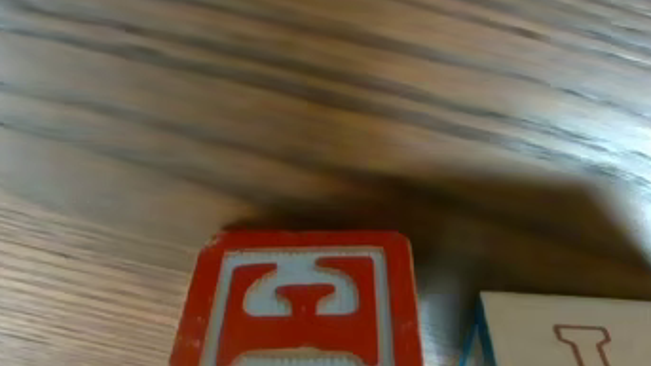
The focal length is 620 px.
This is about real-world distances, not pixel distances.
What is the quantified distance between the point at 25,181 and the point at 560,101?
74 mm

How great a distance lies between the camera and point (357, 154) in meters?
0.082

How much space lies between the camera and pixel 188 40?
0.241 ft

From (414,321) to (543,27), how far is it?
38mm

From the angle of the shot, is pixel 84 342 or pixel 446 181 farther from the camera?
pixel 84 342

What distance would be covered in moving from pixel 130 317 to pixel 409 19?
68 millimetres

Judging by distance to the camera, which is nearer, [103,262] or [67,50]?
[67,50]

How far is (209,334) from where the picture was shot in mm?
74

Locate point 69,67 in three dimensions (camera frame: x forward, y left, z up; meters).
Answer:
(0.076, 0.032, 0.015)

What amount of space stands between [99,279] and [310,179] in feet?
0.133

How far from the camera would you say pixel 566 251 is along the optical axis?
90mm

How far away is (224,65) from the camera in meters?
0.075

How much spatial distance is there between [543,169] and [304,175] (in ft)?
0.104

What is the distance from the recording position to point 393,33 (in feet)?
0.236

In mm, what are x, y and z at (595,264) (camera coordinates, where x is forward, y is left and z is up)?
(92, -39, -12)

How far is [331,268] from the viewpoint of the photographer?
0.083m

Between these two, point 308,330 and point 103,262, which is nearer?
point 308,330

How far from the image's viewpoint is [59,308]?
0.103 m

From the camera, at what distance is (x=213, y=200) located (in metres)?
0.088

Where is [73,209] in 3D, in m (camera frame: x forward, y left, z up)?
(0.090, 0.038, -0.004)
